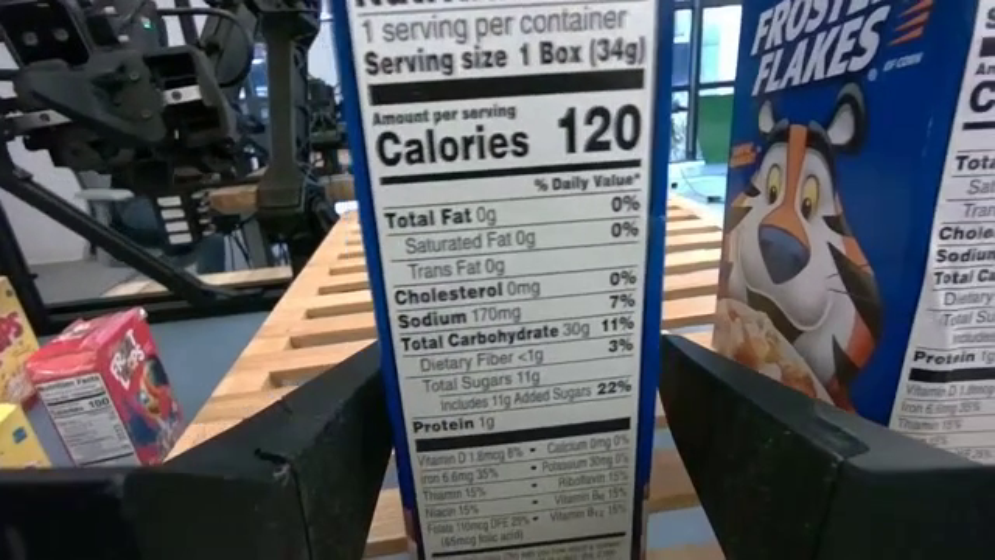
Which direction, right or left, would you tug the yellow box located at (22, 453) to get it nearer the middle of the image?
right

Of two statements, 'the blue cereal box located at (855, 313) is left of the centre' and 'the blue cereal box located at (855, 313) is right of the centre', which is false, the first or the second?
the first

